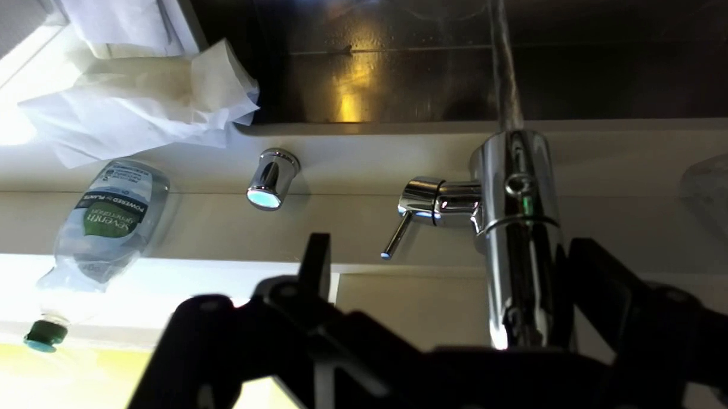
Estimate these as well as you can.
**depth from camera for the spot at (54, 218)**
About 22.5 inches

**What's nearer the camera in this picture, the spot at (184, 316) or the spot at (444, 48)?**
The spot at (184, 316)

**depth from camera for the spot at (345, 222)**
About 20.6 inches

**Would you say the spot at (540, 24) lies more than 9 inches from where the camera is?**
Yes

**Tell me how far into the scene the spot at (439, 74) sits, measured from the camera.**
About 21.2 inches

